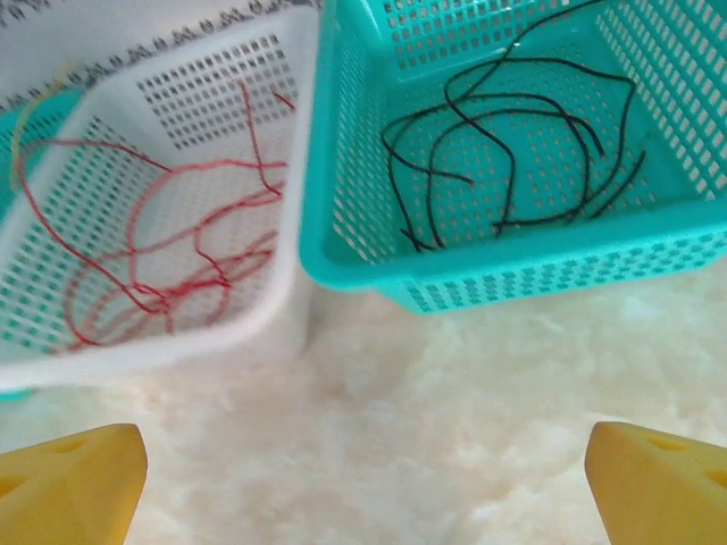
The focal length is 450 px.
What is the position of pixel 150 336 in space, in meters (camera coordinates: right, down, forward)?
(-0.181, 0.050, 0.377)

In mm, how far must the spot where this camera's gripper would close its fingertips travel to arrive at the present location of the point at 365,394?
207

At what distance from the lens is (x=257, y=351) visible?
11.98 inches

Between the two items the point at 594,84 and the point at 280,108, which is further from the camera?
the point at 280,108

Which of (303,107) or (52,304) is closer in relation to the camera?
(303,107)

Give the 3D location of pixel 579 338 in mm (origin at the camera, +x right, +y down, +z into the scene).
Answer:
(132, 38, 271)

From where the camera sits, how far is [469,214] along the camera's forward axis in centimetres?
34.4

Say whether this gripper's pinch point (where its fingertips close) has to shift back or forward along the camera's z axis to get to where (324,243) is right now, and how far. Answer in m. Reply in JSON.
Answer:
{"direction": "forward", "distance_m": 0.144}

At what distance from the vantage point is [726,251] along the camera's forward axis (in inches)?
9.32

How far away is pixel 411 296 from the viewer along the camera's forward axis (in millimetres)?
263

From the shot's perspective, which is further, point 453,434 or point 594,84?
point 594,84

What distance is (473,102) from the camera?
414mm

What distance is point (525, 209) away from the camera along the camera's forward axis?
0.330m

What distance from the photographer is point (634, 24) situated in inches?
13.48

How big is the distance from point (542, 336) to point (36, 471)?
0.266m

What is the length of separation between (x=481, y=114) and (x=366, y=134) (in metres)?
0.116

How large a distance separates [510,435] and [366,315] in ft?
0.420

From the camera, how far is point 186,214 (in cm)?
45.5

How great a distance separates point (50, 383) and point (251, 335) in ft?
0.416

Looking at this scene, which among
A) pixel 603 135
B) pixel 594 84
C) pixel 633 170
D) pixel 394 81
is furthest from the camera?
pixel 394 81

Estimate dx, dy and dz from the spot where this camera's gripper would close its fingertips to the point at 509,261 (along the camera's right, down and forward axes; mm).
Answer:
(63, -42, 102)

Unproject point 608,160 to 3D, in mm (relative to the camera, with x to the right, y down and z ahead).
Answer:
(183, -87, 331)

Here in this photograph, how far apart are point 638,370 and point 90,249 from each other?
1.444ft

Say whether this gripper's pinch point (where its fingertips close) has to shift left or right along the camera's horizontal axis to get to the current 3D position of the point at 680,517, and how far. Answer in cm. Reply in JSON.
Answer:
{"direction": "right", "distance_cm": 4.8}

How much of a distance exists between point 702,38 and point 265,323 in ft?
1.017

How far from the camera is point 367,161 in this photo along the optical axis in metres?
0.337

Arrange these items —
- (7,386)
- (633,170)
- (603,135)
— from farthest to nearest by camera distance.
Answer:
(603,135), (633,170), (7,386)
